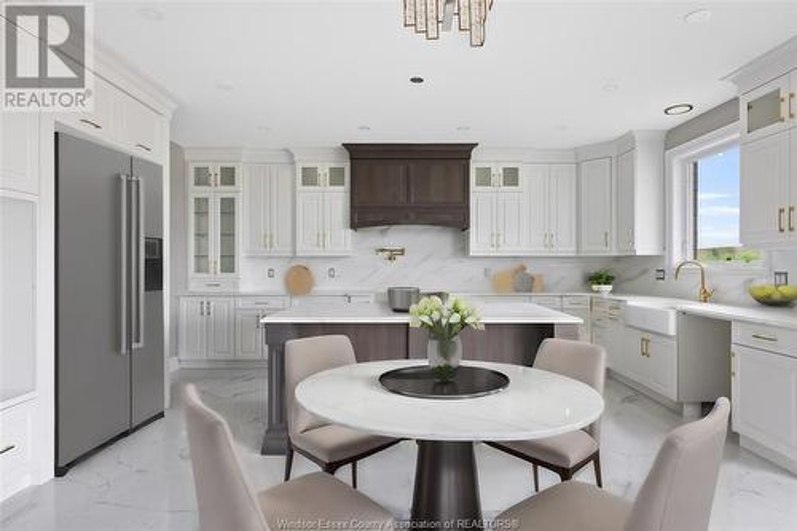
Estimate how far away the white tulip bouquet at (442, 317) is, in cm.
178.5
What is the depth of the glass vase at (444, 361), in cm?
180.4
